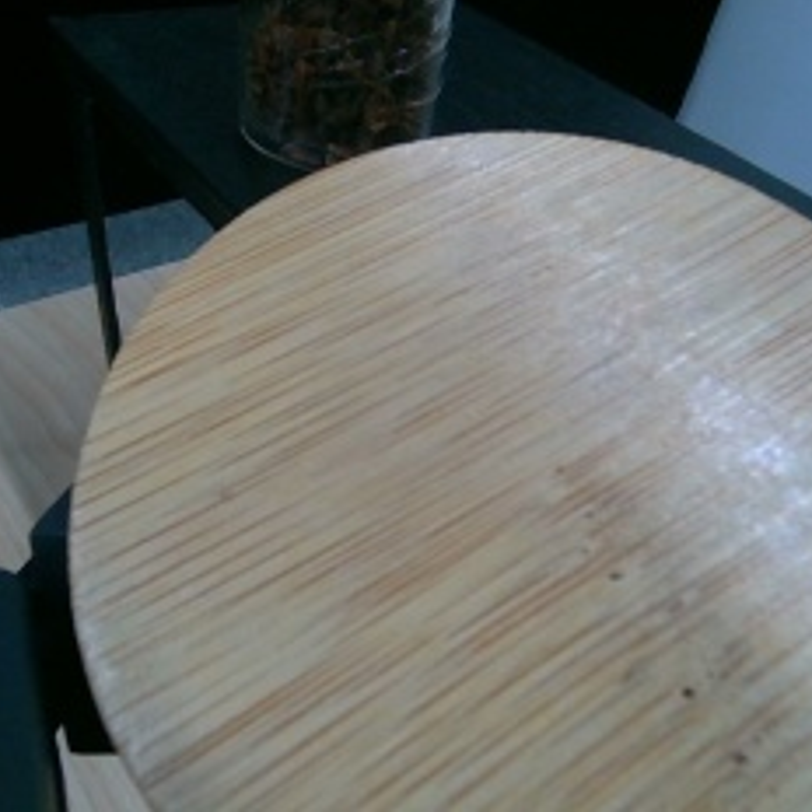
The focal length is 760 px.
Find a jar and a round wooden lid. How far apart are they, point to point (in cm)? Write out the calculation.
Jar: pixel (344, 33), depth: about 21.4 cm
Round wooden lid: pixel (551, 537), depth: about 6.6 cm
Gap across the image: about 11.8 cm
Depth gap = 21.4 - 6.6 = 14.8 cm
Total distance = sqrt(gap across the image^2 + depth gap^2) = sqrt(11.8^2 + 14.8^2) = 18.9 cm
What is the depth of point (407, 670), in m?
0.060
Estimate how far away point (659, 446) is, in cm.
7.1
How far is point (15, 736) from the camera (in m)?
0.056
